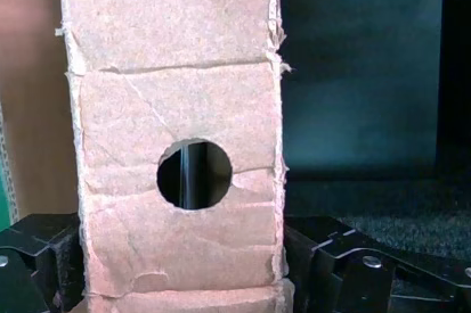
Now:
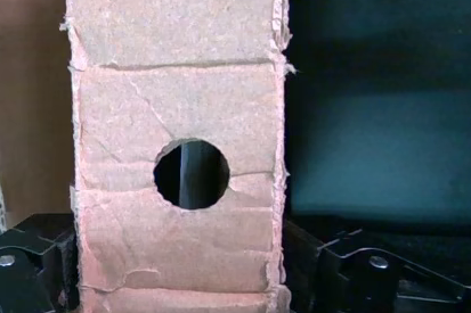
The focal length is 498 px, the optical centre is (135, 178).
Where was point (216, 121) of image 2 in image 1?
moved
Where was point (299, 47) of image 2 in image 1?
hidden
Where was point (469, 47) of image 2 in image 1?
[365, 24]
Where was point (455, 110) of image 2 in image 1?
[357, 77]
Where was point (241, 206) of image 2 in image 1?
moved
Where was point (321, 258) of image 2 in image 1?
on the gripper
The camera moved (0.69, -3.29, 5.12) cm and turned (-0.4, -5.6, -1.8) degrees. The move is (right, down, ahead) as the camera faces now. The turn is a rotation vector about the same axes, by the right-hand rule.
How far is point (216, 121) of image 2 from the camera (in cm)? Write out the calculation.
Same point in image 1: it moved, so can't triangulate
Depth ≈ 12.3 cm
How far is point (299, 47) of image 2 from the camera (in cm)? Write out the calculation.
Same point in image 1: hidden, so can't triangulate
Depth ≈ 35.4 cm
